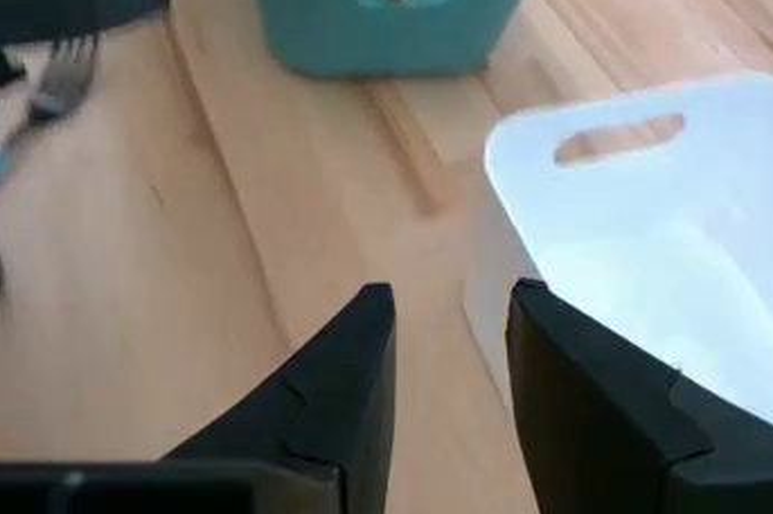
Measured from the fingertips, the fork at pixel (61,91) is 29 cm away.
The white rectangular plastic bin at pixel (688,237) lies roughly 25 cm from the fingertips.
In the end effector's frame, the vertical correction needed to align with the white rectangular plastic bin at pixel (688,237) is 8 cm down.
